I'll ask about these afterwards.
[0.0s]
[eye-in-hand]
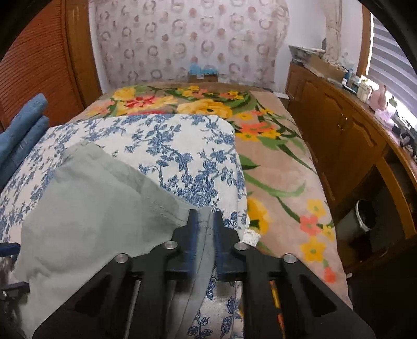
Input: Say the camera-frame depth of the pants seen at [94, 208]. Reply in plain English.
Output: Relative to the camera, the pants seen at [94, 208] sit at a depth of 12.6 cm.
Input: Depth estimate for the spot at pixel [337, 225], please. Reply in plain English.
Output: In camera coordinates, the spot at pixel [337, 225] has a depth of 82.1 cm.
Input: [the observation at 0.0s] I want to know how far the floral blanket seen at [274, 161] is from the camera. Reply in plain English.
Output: Measured from the camera, the floral blanket seen at [274, 161] is 56.0 cm away.
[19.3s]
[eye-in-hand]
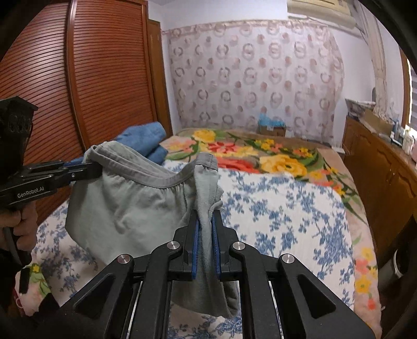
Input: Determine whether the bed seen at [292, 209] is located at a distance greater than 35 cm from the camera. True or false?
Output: false
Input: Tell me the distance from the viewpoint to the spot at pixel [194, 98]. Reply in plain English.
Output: The distance between the camera and the spot at pixel [194, 98] comes out to 207.8 cm.
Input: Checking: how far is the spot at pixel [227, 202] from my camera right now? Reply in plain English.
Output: Along the camera's viewing axis, the spot at pixel [227, 202] is 31.1 cm out.
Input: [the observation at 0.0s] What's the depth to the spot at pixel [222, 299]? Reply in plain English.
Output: Relative to the camera, the spot at pixel [222, 299] sits at a depth of 8.9 cm.
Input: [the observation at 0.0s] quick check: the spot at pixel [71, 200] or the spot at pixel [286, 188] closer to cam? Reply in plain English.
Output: When the spot at pixel [71, 200] and the spot at pixel [286, 188] are compared by distance to the camera, the closer is the spot at pixel [71, 200].
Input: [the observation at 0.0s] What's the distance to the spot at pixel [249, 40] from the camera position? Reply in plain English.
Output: The distance between the lens and the spot at pixel [249, 40] is 125.6 cm.
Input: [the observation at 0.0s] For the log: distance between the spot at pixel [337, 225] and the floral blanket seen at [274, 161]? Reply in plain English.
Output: The real-world distance between the spot at pixel [337, 225] and the floral blanket seen at [274, 161] is approximately 86.3 cm.
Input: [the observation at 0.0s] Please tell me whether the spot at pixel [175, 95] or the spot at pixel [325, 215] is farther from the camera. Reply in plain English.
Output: For the spot at pixel [175, 95] versus the spot at pixel [325, 215], the deeper object is the spot at pixel [175, 95].
